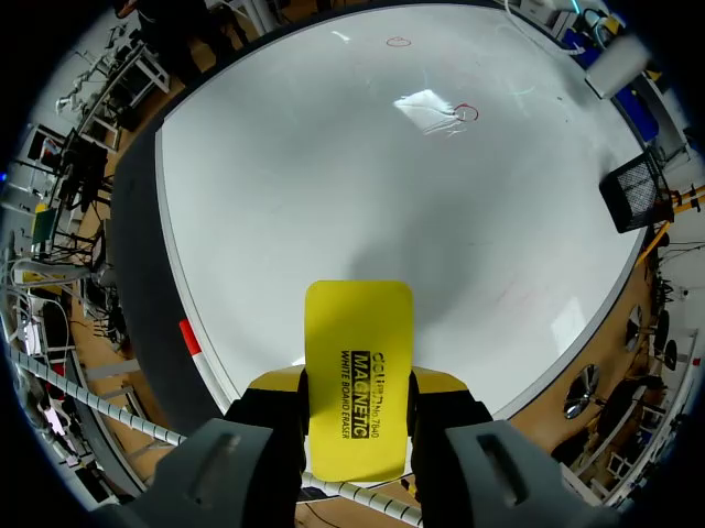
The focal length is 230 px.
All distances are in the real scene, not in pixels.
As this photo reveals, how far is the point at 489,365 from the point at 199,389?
281 mm

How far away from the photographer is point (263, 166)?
0.193 m

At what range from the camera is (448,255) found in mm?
171

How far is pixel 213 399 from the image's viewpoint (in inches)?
6.93

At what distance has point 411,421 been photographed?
7.9cm

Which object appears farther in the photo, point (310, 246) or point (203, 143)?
point (203, 143)

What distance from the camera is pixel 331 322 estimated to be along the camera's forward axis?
3.72 inches

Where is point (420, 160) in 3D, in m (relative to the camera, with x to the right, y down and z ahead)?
(0.053, -0.094, 0.180)

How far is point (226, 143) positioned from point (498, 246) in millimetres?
294

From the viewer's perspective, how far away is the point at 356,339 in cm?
9.3

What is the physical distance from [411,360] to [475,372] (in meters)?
0.111

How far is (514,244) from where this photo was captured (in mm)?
166

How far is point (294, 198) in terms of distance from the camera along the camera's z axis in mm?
186

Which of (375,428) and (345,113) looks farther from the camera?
(345,113)

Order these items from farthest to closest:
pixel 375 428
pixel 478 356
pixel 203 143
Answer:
pixel 203 143 → pixel 478 356 → pixel 375 428

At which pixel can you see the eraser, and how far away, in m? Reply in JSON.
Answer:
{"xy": [358, 375], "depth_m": 0.090}

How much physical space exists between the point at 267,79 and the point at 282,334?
30.7 centimetres

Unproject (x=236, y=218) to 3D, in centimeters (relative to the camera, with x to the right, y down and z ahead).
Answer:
(-11.3, -4.7, 19.0)
